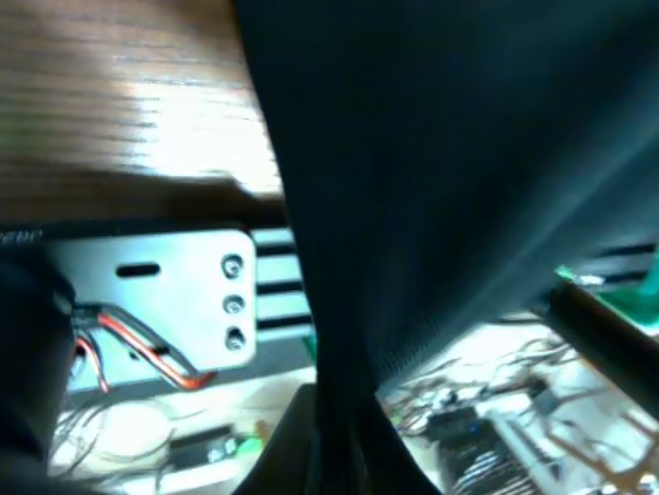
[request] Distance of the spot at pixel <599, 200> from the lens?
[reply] 24.9 cm
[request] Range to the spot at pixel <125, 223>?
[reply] 17.7 cm
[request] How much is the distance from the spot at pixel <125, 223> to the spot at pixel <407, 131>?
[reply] 12.6 cm
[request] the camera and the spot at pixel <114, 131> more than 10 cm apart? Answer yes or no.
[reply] Yes
